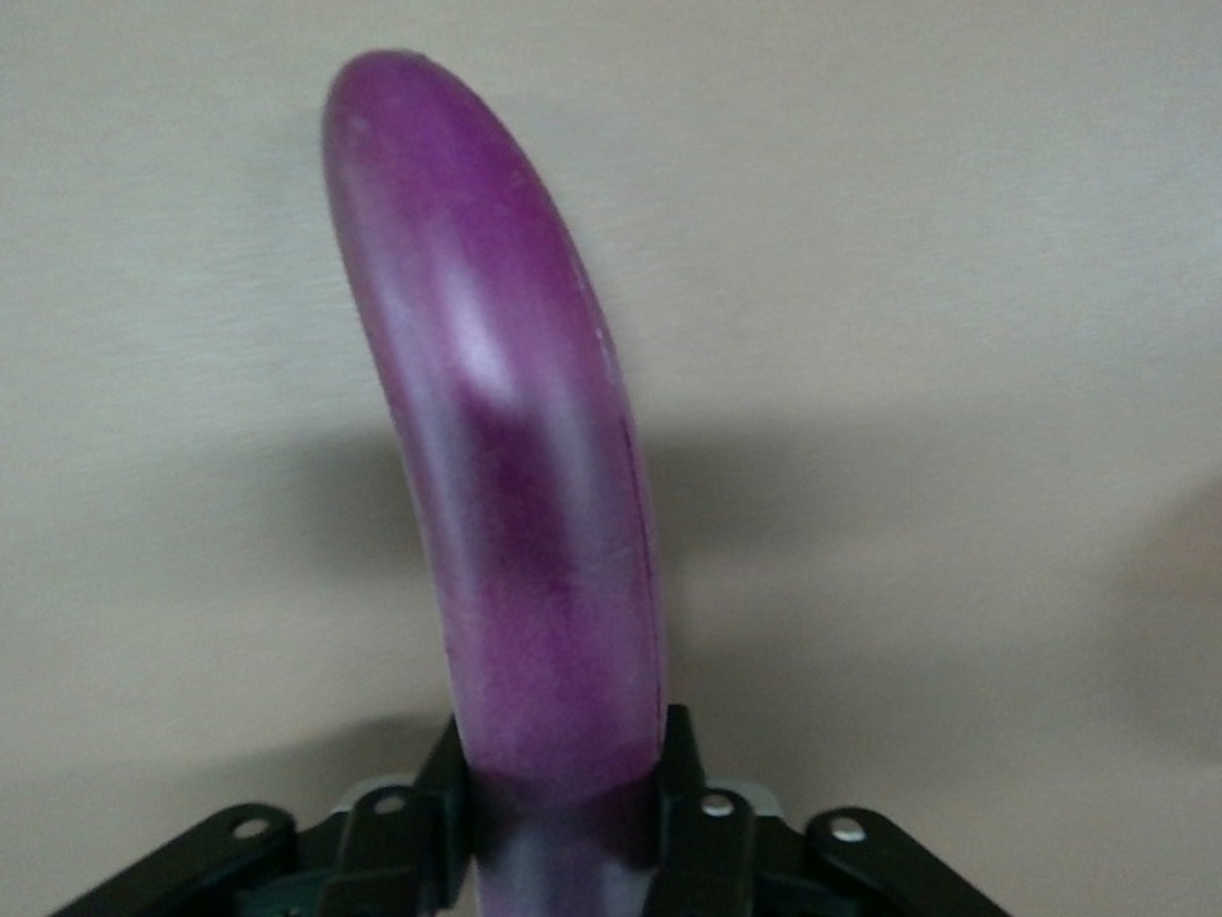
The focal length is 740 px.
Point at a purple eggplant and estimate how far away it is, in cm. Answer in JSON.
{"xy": [485, 329], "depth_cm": 10.5}
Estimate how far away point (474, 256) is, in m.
0.10
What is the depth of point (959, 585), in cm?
16.6
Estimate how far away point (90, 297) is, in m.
0.13
